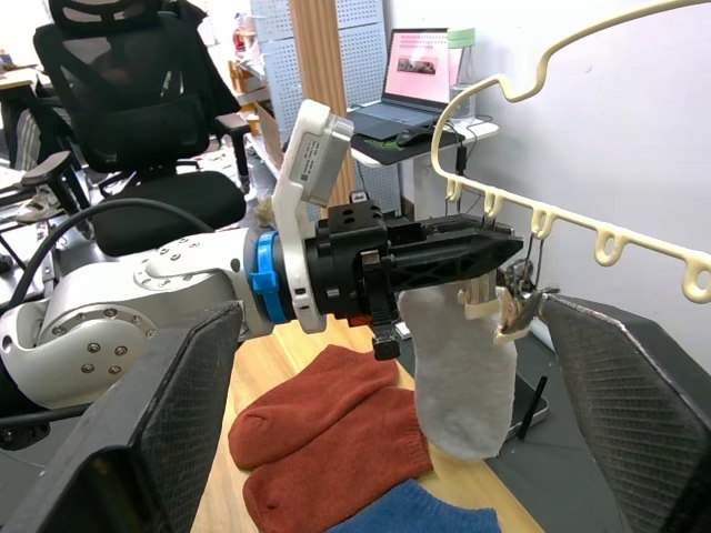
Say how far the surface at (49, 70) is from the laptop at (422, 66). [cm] Approximately 118.8 centimeters
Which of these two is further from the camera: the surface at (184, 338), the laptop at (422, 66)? The laptop at (422, 66)
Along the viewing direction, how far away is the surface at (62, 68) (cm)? Approximately 138.3 centimeters
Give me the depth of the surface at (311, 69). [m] Approximately 0.525 meters
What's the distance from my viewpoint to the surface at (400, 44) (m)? Approximately 1.406 meters
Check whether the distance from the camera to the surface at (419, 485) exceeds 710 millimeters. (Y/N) N
